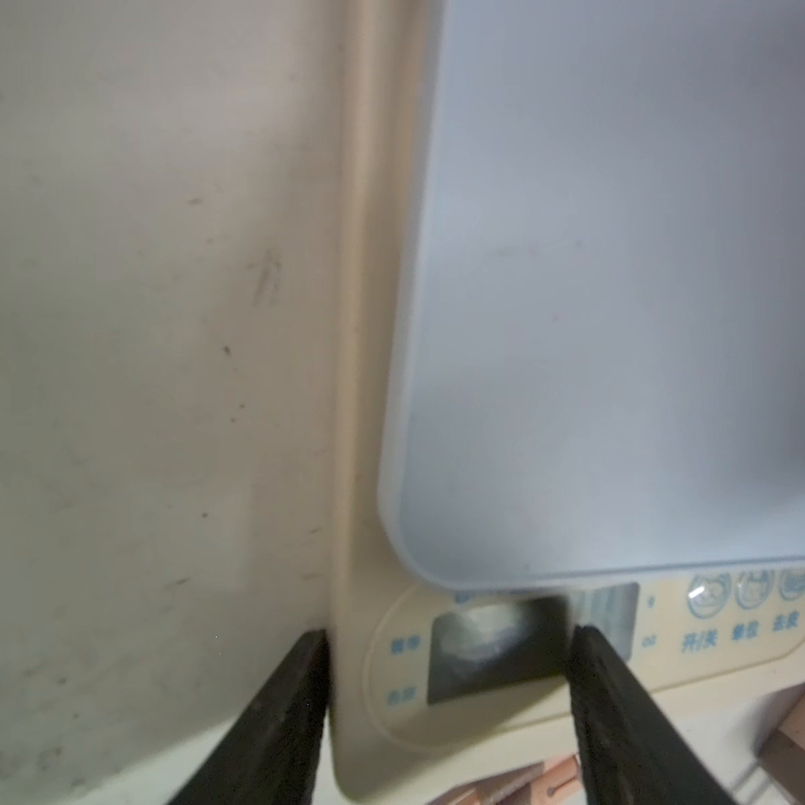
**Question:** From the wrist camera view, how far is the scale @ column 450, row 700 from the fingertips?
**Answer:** 8 millimetres

